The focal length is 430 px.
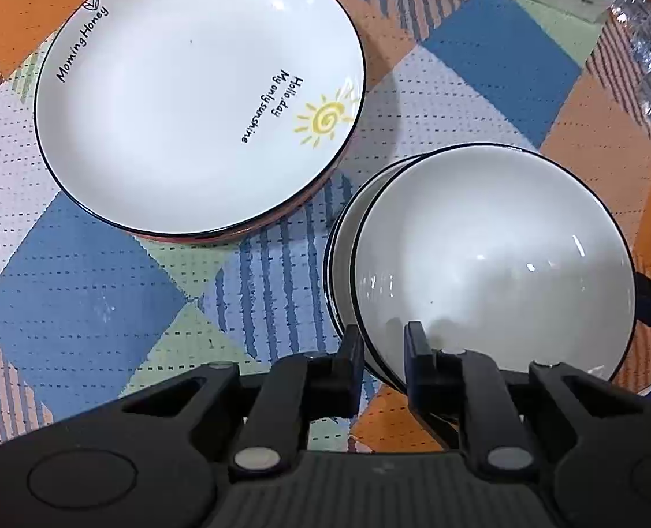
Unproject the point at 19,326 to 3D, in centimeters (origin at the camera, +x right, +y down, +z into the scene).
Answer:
(-20.3, 4.5, 23.0)

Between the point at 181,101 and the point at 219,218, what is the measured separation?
84mm

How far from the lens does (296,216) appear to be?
10.43 inches

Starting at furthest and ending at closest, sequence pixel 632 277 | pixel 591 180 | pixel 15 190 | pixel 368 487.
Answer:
pixel 591 180 → pixel 15 190 → pixel 632 277 → pixel 368 487

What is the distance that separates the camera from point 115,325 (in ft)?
0.79

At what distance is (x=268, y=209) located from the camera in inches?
8.31

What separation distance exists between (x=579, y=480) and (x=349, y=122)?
21.0cm

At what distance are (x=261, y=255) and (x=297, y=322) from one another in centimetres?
4.6

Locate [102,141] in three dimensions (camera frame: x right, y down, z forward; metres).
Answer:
(-0.136, -0.070, 0.227)

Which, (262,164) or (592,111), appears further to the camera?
(592,111)

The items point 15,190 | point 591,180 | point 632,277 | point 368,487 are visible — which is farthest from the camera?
point 591,180

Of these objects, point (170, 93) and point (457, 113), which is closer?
point (170, 93)

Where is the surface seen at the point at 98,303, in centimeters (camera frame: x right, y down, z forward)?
(-14.1, 2.6, 24.1)

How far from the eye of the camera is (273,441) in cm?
6.9

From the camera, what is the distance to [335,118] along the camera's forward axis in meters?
0.24

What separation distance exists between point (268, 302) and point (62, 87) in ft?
0.61

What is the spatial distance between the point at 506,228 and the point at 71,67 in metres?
0.27

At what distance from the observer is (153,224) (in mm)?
213

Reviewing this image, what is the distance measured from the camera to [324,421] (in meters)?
0.24

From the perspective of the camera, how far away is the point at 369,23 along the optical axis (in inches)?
11.55

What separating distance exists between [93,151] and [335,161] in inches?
5.68

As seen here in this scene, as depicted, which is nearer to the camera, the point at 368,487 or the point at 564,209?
the point at 368,487

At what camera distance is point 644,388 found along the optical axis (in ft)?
0.90
